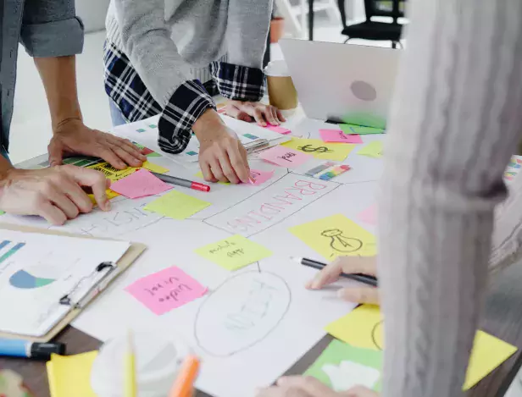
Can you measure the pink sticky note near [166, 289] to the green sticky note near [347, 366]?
25.1 centimeters
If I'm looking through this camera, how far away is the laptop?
153.0 centimeters
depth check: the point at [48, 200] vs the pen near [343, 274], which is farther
The point at [48, 200]
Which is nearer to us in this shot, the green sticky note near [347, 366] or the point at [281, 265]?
The green sticky note near [347, 366]
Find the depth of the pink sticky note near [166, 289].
100.1 centimeters
